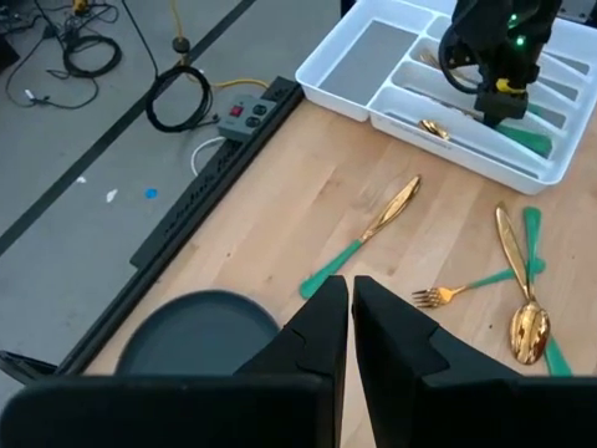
[request] Tell me whether the jaws would still fall short of the green handle at (x=504, y=275) once pushed 600 millimeters along their axis. True or false?
[reply] False.
[request] Is the green handle at (x=504, y=275) left or right of the gripper, and by how much? Report lengths in mm.
[reply] right by 217
